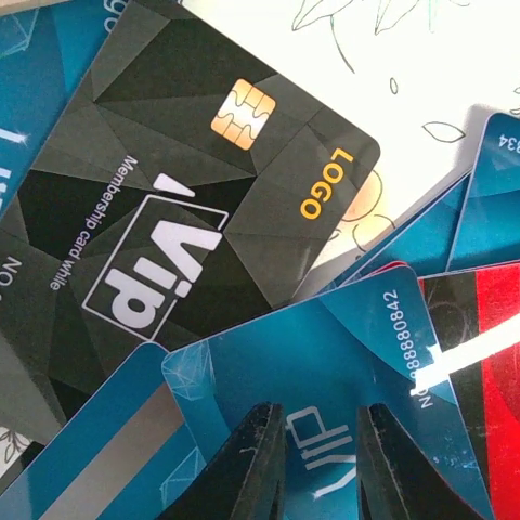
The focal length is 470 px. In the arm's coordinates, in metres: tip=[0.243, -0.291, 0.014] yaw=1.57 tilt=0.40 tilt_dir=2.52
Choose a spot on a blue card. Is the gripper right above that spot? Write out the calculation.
Blue card: at (323, 358)
Spot straight below the gripper: (321, 426)
Offset right in the picture ≈ 0.001 m
Offset up in the picture ≈ 0.015 m
Picture right, in the arm's axes = (cos(yaw), sin(yaw)) = (cos(1.57), sin(1.57)) = (0.001, 1.000)
Picture up, in the arm's axes = (-sin(yaw), cos(yaw)) = (-1.000, 0.001)
Move = offset right * picture right + offset up * picture up = 0.001 * (0.001, 1.000) + 0.015 * (-1.000, 0.001) = (-0.015, 0.001) m
Goal = tip + move = (0.243, -0.291) + (-0.015, 0.001) = (0.228, -0.290) m
Distance to move = sqrt((-0.015)^2 + 0.001^2) = 0.015 m
Lined up (within 0.02 m)? 0.015 < 0.02, so yes
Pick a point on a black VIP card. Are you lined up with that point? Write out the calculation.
Black VIP card: at (198, 173)
Spot straight below the gripper: (321, 426)
Offset right in the picture ≈ -0.022 m
Offset up in the picture ≈ 0.052 m
Picture right, in the arm's axes = (cos(yaw), sin(yaw)) = (cos(1.57), sin(1.57)) = (0.001, 1.000)
Picture up, in the arm's axes = (-sin(yaw), cos(yaw)) = (-1.000, 0.001)
Move = offset right * picture right + offset up * picture up = -0.022 * (0.001, 1.000) + 0.052 * (-1.000, 0.001) = (-0.052, -0.022) m
Goal = tip + move = (0.243, -0.291) + (-0.052, -0.022) = (0.191, -0.313) m
Distance to move = sqrt((-0.052)^2 + (-0.022)^2) = 0.056 m
Lined up (within 0.02 m)? 0.056 >= 0.02, so no
